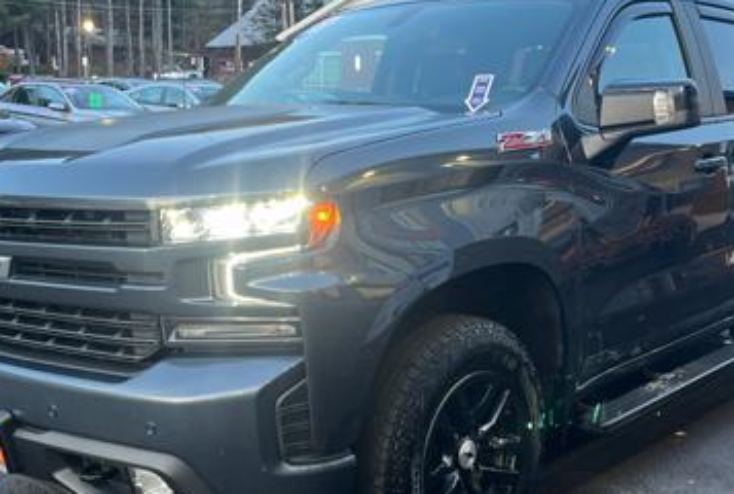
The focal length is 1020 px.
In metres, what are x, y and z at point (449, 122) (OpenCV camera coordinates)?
(0.26, -0.39, 3.24)

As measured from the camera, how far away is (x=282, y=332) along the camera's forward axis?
267cm

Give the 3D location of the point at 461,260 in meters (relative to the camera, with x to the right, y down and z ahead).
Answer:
(0.28, 0.04, 3.06)

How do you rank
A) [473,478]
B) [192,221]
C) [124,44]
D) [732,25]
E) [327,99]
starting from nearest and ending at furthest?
1. [192,221]
2. [473,478]
3. [327,99]
4. [732,25]
5. [124,44]

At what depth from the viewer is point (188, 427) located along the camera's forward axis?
2.62 meters

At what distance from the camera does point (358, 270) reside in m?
2.77

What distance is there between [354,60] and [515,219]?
4.49 feet

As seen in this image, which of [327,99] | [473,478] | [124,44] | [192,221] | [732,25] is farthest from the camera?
[124,44]

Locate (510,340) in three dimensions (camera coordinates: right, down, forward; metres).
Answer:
(0.47, 0.30, 3.30)

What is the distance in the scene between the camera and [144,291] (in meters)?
2.71

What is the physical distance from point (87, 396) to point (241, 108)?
163cm

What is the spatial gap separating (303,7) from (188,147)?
65.5 meters

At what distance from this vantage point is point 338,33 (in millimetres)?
4601

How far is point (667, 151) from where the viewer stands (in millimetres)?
3971

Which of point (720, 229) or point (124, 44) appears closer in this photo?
point (720, 229)

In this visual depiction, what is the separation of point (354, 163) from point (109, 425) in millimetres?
966

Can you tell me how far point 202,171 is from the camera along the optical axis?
2732 mm

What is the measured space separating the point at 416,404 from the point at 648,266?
1.39m

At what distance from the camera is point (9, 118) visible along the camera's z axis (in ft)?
53.2

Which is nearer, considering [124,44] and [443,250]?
[443,250]

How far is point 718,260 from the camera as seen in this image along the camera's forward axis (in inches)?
172

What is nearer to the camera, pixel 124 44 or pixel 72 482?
pixel 72 482

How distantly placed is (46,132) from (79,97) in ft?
53.5
